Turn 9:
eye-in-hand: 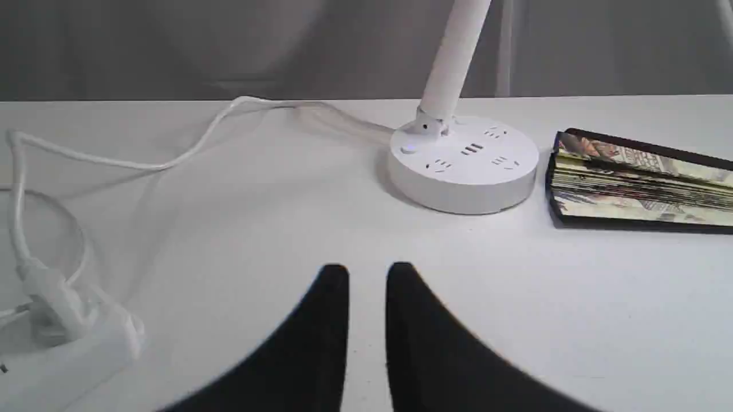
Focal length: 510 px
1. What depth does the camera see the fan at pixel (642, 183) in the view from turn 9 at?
Roughly 48.9cm.
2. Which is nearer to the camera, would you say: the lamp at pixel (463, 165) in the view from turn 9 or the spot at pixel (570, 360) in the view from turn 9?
The spot at pixel (570, 360) in the view from turn 9.
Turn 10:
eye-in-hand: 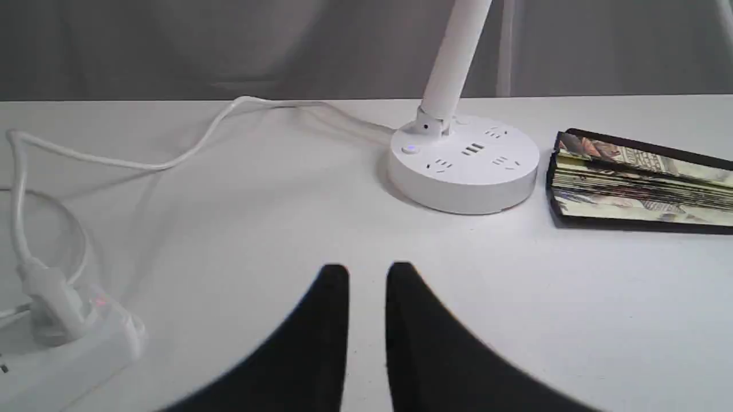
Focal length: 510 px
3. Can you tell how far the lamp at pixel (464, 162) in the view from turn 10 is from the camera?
Roughly 47.0cm.
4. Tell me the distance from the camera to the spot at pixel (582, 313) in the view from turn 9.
Roughly 35.7cm.
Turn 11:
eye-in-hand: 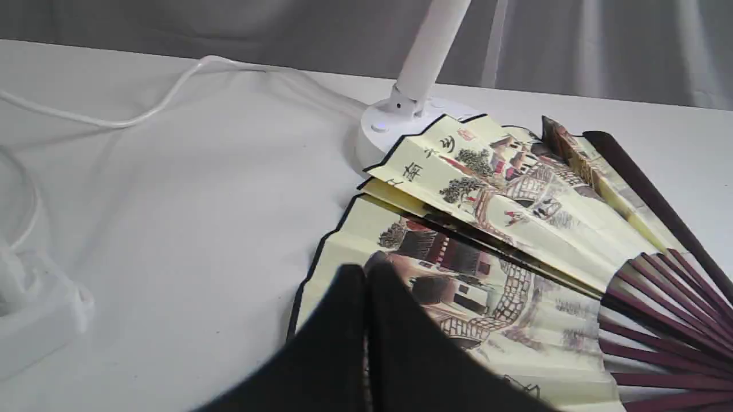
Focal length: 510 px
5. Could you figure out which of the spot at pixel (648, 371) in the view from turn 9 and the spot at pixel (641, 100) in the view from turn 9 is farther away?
The spot at pixel (641, 100) in the view from turn 9.
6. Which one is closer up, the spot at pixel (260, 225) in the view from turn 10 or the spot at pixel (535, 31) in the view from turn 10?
The spot at pixel (260, 225) in the view from turn 10.
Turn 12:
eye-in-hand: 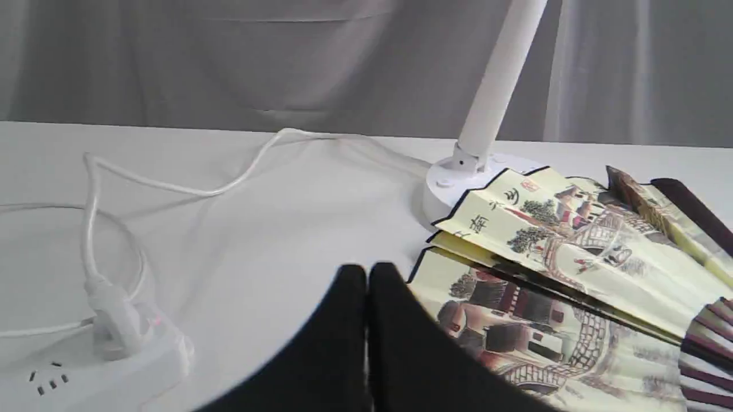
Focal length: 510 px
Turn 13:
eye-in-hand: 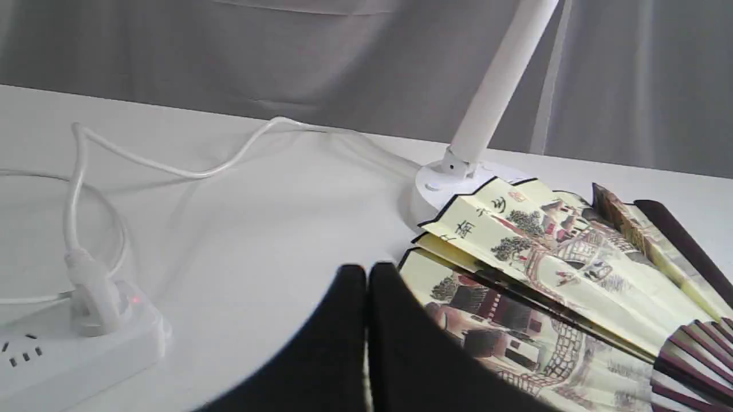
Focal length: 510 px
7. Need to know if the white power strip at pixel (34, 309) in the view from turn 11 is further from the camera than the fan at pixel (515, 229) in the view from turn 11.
No.
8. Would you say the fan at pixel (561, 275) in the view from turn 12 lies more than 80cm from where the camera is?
No.
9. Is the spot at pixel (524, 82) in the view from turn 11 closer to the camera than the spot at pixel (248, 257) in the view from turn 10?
No.
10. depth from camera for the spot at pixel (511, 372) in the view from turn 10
Roughly 7.2cm.
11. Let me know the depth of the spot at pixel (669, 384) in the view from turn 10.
Roughly 30.8cm.
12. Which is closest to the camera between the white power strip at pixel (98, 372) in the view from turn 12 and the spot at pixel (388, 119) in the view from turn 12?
The white power strip at pixel (98, 372) in the view from turn 12.
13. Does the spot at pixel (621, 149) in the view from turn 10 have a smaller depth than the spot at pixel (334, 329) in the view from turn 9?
No.
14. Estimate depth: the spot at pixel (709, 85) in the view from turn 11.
Roughly 131.5cm.
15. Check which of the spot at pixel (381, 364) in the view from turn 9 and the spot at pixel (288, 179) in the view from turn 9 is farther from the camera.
The spot at pixel (288, 179) in the view from turn 9.
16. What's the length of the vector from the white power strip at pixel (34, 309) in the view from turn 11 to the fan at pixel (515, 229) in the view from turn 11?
Roughly 31.7cm.
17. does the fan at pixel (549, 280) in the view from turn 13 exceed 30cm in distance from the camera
Yes.
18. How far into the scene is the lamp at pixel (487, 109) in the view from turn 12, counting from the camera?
Roughly 49.0cm.
